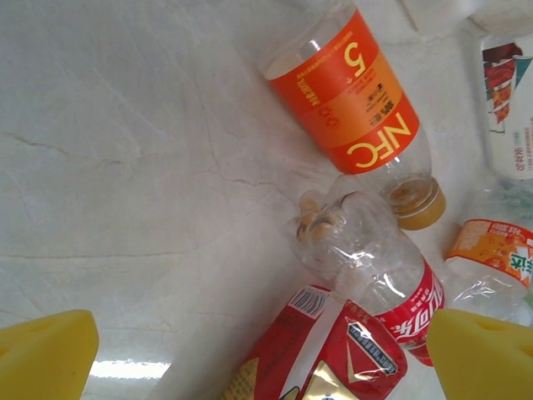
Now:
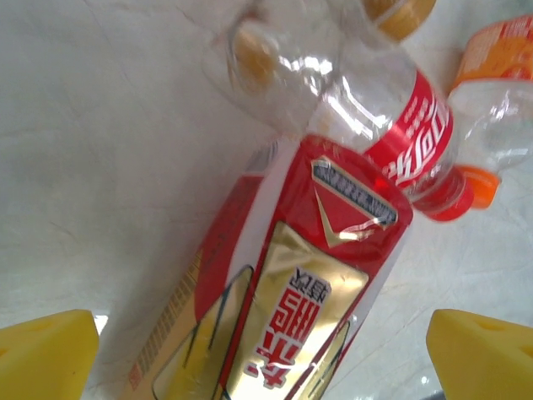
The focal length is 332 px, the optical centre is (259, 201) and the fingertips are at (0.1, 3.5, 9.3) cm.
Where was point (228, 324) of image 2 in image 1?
out of view
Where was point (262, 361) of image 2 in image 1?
out of view
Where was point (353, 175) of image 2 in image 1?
[373, 337]
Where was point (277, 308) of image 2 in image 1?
out of view
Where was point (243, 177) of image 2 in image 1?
[292, 309]
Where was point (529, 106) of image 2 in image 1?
[503, 289]
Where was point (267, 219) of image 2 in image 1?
[314, 357]
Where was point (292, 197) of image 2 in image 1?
[332, 344]
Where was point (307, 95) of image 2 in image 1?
[352, 276]
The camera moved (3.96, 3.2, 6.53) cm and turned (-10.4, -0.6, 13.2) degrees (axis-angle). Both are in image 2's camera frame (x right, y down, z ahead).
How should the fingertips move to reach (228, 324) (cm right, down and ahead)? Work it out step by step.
Match in image 1: out of view, so can't triangulate
Estimated depth ≈ 10.4 cm
Right of the camera = (x - centre x) * depth / focal length = (228 - 259) * 10.4 / 332 = -1.0 cm
Down from the camera = (y - centre y) * depth / focal length = (324 - 201) * 10.4 / 332 = 3.9 cm
Offset = (right, down, depth) - fingertips = (-1.0, 3.9, 10.4) - (0.1, 3.5, 9.3) = (-1.1, 0.4, 1.1) cm
Between the fingers? maybe
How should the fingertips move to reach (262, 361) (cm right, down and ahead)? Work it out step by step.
Match in image 1: out of view, so can't triangulate
Estimated depth ≈ 10.4 cm
Right of the camera = (x - centre x) * depth / focal length = (262 - 259) * 10.4 / 332 = 0.1 cm
Down from the camera = (y - centre y) * depth / focal length = (361 - 201) * 10.4 / 332 = 5.0 cm
Offset = (right, down, depth) - fingertips = (0.1, 5.0, 10.4) - (0.1, 3.5, 9.3) = (0.0, 1.5, 1.1) cm
Between the fingers? no
